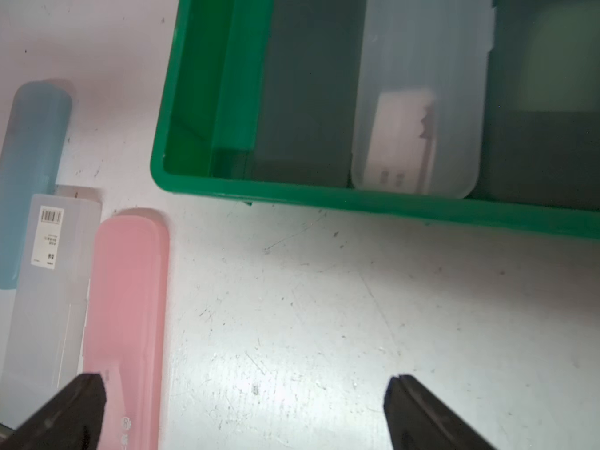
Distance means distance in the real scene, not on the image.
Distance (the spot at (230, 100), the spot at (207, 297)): 16.4 centimetres
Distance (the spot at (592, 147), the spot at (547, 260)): 6.5 centimetres
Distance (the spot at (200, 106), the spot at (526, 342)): 27.3 centimetres
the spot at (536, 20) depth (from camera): 20.4 centimetres
